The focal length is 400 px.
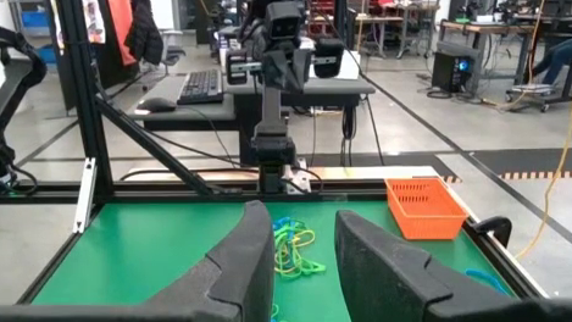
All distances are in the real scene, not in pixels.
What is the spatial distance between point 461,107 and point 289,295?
4279 mm

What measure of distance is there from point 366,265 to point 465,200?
2662mm

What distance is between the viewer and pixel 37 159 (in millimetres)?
2918

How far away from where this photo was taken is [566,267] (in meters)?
1.925

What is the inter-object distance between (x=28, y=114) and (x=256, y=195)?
4.031m

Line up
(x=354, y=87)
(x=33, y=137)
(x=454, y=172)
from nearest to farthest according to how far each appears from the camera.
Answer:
(x=354, y=87) → (x=454, y=172) → (x=33, y=137)

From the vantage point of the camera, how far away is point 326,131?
3.262m

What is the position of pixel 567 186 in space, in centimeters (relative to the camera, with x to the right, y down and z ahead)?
(187.4, 16.6, 270.3)

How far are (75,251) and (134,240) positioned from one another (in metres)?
0.099

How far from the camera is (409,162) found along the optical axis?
9.861ft

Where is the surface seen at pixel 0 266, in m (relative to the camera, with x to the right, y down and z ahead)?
(-1.451, 0.537, 1.948)

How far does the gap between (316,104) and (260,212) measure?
115.2 cm

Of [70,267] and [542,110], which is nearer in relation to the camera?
[70,267]

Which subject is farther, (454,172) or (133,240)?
(454,172)

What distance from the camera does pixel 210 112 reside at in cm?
120.0

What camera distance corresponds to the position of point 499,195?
2.559 metres

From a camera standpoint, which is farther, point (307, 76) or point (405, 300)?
point (307, 76)

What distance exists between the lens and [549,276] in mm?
1866

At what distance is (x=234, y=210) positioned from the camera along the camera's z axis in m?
0.804

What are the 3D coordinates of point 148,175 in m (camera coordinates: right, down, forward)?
(-0.323, 0.033, 0.917)

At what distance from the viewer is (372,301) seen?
3.23 inches

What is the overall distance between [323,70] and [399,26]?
5.058 meters

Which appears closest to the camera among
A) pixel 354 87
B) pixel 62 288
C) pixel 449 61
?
pixel 62 288
